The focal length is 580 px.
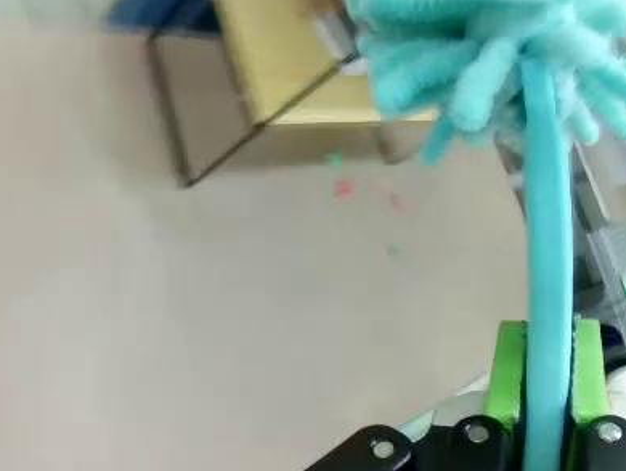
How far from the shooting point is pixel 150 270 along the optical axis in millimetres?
717

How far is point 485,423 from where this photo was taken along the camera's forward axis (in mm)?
107

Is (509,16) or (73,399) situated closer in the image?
(509,16)

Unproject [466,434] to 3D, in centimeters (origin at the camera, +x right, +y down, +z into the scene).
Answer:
(3.0, 3.8, 10.5)

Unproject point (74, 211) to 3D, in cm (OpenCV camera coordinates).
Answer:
(-28.4, -2.8, 65.1)

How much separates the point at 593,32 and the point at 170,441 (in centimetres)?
63.3

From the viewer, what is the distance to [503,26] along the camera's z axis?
0.13 m

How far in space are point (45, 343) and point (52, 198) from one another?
17.3 cm

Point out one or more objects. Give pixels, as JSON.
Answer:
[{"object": "shelf", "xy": [276, 65]}]

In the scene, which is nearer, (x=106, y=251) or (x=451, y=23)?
(x=451, y=23)

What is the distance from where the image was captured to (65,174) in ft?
2.15

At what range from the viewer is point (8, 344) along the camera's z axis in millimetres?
522

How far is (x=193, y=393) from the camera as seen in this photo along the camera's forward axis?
69.5cm

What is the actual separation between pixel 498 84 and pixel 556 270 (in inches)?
1.75

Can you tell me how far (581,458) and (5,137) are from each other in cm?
66.2

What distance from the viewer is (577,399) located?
0.367ft

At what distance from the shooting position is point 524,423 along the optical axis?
0.12 m
